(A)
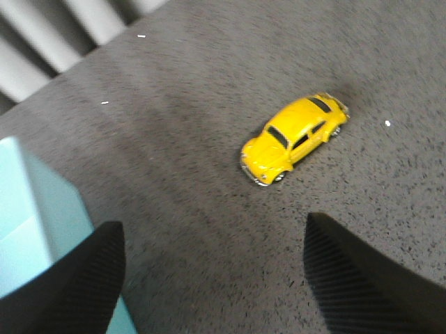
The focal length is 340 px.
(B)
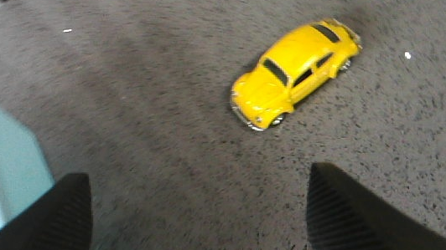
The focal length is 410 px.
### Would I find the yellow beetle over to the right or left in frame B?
Right.

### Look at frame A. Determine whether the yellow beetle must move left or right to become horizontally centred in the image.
Left.

